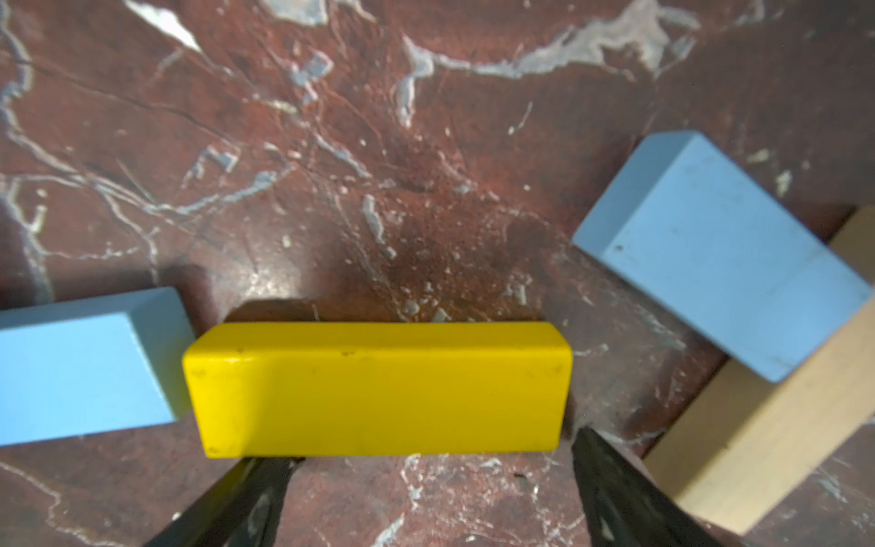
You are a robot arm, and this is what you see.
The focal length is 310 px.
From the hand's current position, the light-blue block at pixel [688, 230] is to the right.
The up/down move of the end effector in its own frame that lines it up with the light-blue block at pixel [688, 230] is 6.6 cm up.
